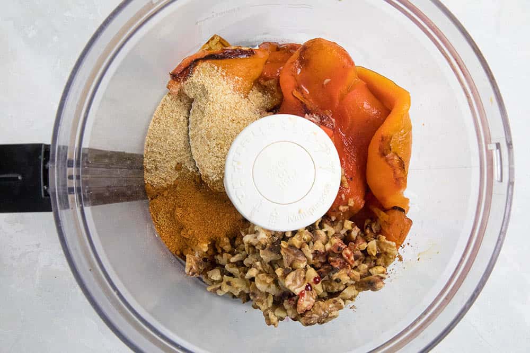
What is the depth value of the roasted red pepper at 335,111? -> Roughly 30.2cm from the viewpoint.
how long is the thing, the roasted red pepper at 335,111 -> close to 8.5cm
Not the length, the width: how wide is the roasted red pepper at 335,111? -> It measures about 4.7cm.
